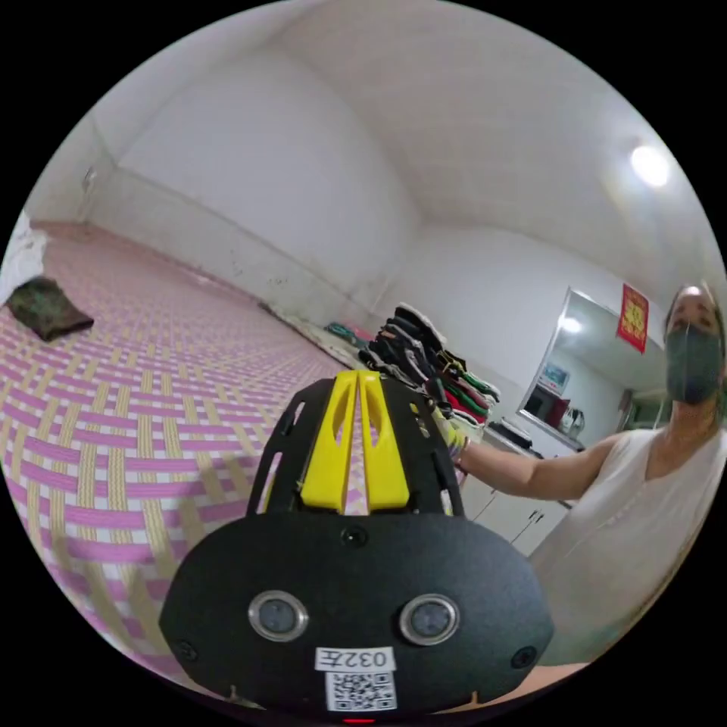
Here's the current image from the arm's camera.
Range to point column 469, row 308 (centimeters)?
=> I'd say 243.6 centimeters.
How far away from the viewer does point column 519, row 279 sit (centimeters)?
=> 209.0 centimeters, roughly.
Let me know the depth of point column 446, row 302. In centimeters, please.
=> 261.6 centimeters, roughly.
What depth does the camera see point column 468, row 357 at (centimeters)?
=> It's 237.7 centimeters away.
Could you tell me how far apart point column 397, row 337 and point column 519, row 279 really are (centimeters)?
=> My estimate is 207.6 centimeters.
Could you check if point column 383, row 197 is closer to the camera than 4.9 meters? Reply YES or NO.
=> YES
